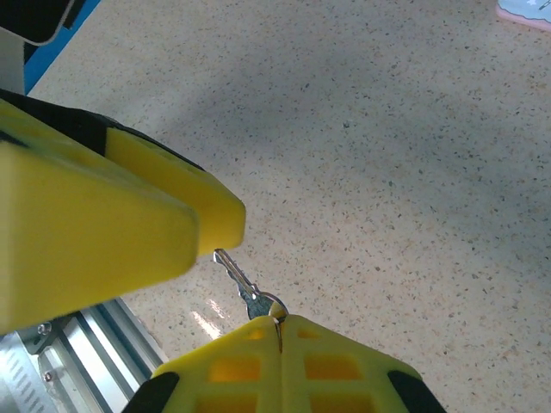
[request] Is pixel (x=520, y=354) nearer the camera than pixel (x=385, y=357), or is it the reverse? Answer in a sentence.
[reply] Pixel (x=385, y=357) is nearer the lens.
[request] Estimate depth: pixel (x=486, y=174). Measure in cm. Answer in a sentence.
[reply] That's 26.9 cm.
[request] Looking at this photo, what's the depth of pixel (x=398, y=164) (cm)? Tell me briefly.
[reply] Roughly 29.5 cm.
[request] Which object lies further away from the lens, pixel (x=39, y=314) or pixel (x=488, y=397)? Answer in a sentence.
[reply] The more distant is pixel (x=488, y=397).
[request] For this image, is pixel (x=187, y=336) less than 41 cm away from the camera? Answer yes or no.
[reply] Yes
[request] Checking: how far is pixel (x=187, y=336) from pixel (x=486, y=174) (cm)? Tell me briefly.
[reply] Around 30.0 cm, point to point.
